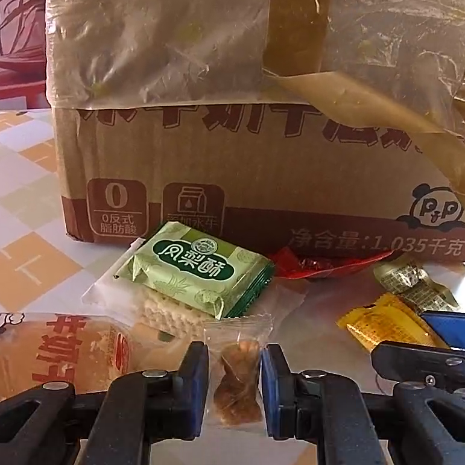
Based on the photo, the length of the green packet is estimated at 66mm.
The camera is separated from the taped cardboard box at pixel (355, 49) by 203mm.
The distance from the camera to the green packet is 230mm.
